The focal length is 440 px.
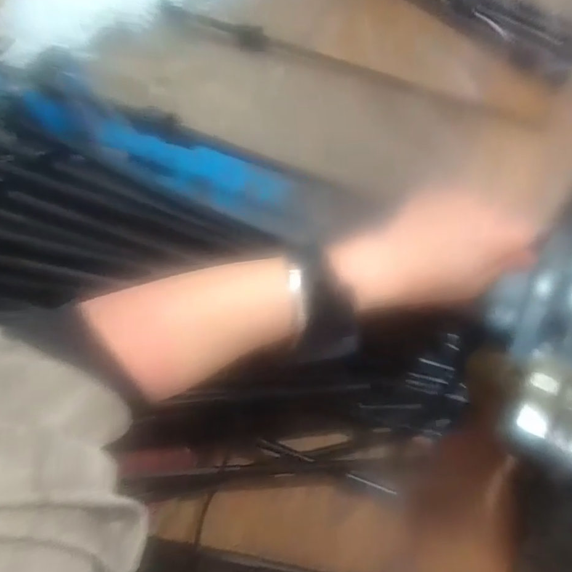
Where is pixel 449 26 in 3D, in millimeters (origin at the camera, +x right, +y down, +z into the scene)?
(238, -375, 606)

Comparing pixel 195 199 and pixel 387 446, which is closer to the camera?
pixel 387 446

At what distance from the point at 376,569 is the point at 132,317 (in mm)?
313

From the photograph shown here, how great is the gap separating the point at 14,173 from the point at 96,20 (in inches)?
15.02

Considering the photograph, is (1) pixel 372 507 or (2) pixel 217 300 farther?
(1) pixel 372 507

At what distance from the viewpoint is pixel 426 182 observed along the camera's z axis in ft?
1.864

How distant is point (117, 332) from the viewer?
228 millimetres

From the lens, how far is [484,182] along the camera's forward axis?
54.3cm

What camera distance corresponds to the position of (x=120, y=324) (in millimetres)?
229

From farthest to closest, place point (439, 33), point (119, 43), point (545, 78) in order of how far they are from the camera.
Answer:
point (119, 43), point (439, 33), point (545, 78)

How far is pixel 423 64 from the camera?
1.953 feet

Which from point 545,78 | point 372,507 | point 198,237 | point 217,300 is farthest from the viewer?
point 545,78

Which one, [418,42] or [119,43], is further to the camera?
[119,43]

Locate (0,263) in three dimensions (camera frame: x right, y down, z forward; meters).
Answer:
(-0.246, -0.020, 0.435)

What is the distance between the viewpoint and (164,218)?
1.495ft

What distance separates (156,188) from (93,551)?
350 mm

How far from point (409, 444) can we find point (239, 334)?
0.798 feet

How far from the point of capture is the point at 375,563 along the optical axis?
0.379 metres

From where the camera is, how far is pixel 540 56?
0.549 metres

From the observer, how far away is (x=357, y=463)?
1.344ft

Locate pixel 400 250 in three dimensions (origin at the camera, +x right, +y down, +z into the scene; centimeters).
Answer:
(8.4, -2.5, 31.0)

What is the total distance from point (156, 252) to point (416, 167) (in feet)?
1.130

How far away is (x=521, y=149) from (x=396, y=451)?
0.417 metres
